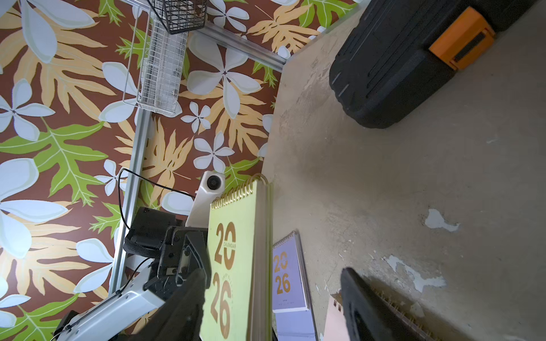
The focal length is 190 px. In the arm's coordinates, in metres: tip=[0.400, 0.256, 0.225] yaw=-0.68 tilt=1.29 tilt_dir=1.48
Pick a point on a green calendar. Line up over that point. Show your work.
Green calendar: pixel (235, 266)
Spot straight below the gripper: (473, 277)
Offset right in the picture ~ -0.055 m
Offset up in the picture ~ 0.007 m
Picture right, in the arm's axes = (cos(yaw), sin(yaw)) = (cos(-0.68), sin(-0.68)) = (0.778, -0.629)
Picture up, in the arm's axes = (-sin(yaw), cos(yaw)) = (0.629, 0.778)
Move = offset right * picture right + offset up * picture up = -0.055 * (0.778, -0.629) + 0.007 * (0.629, 0.778) = (-0.038, 0.040) m
Target = tip + move = (0.400, 0.256) + (-0.038, 0.040) = (0.362, 0.296) m
Length of the move = sqrt((-0.038)**2 + 0.040**2) = 0.055 m
Already lined up (within 0.02 m)? 0.055 >= 0.02, so no
